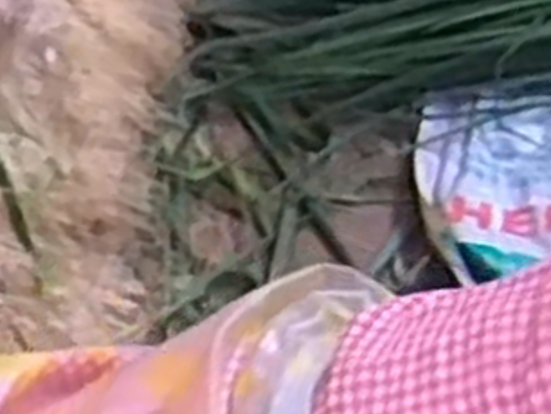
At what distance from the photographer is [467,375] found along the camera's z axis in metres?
0.32

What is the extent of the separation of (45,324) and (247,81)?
0.43m

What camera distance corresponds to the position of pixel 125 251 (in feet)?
4.02

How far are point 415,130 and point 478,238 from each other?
169 millimetres

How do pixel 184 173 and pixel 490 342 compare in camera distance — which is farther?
pixel 184 173

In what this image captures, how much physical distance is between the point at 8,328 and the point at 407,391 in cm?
73.1

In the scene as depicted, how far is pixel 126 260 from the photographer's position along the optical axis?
1219 mm

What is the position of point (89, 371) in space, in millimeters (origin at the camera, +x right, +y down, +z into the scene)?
(-55, 49, 413)

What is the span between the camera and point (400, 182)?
4.260 ft

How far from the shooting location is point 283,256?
49.41 inches

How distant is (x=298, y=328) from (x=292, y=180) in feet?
3.12

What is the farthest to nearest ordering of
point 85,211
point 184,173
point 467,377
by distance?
1. point 184,173
2. point 85,211
3. point 467,377

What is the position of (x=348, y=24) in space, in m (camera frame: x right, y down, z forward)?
(0.077, -0.195, 1.423)

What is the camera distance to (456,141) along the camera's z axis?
1.30 meters

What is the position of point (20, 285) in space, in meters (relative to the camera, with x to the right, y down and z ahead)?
(-0.192, 0.059, 1.050)

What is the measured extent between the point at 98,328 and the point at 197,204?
20.5cm

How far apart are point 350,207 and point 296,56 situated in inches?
8.30

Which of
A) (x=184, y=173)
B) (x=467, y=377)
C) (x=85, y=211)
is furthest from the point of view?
(x=184, y=173)

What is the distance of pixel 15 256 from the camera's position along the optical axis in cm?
104.8

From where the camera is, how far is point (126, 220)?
1.23 m

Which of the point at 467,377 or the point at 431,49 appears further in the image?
the point at 431,49

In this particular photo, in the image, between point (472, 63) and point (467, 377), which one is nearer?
point (467, 377)

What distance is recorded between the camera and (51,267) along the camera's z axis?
43.66 inches
